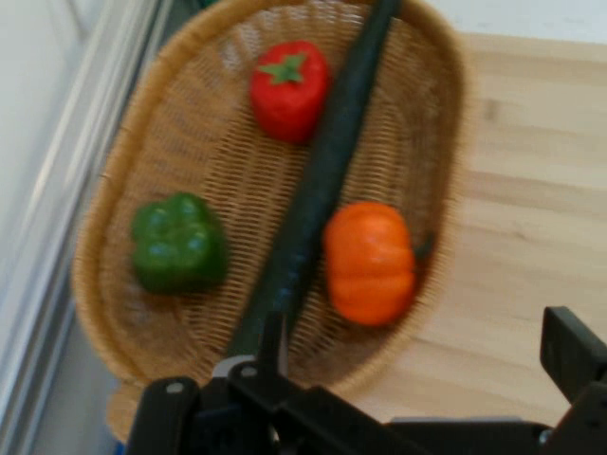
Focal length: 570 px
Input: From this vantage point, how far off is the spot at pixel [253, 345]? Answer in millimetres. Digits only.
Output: 390
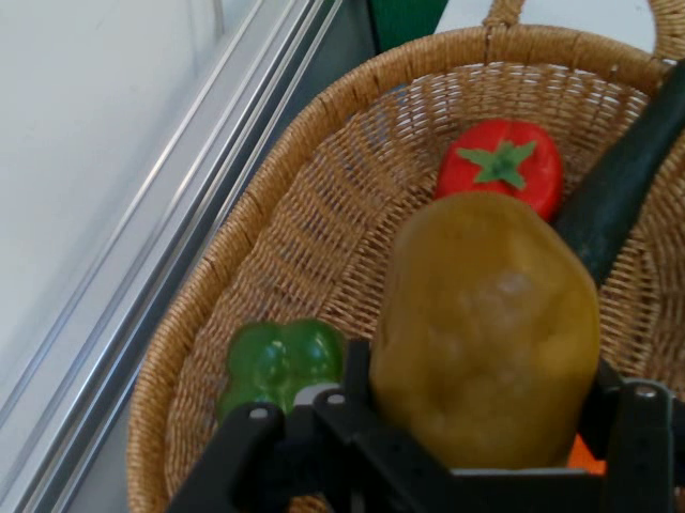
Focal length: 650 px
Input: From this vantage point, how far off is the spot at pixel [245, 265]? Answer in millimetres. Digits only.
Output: 363
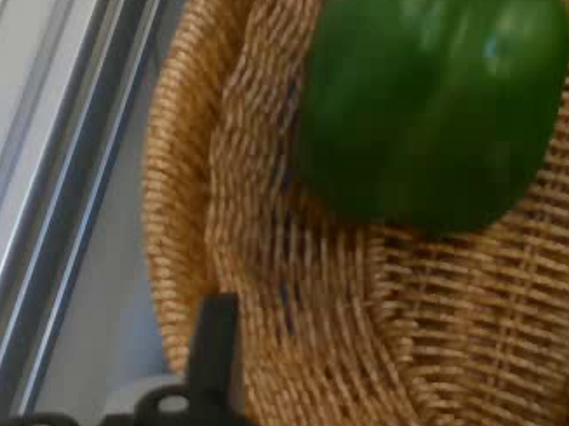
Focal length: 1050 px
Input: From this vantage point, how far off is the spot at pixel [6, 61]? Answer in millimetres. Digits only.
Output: 430
